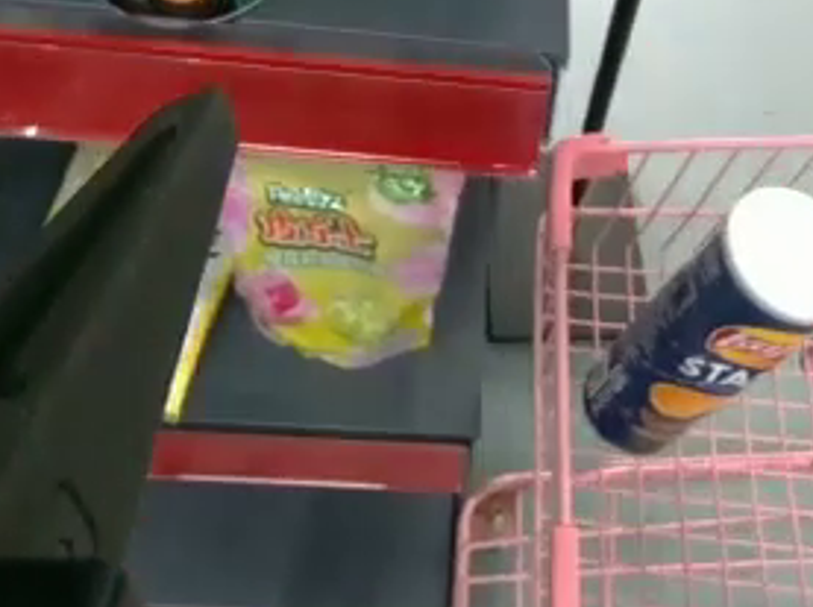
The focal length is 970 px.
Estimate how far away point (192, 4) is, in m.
0.307
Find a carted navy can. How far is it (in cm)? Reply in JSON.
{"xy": [767, 282], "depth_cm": 42.8}
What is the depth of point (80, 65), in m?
0.319
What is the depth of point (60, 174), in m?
0.742
